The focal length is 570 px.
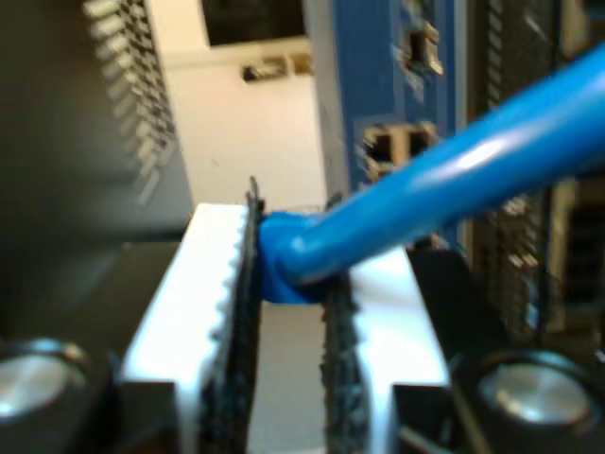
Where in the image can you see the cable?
(425, 189)

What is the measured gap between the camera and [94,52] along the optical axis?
38.6 cm
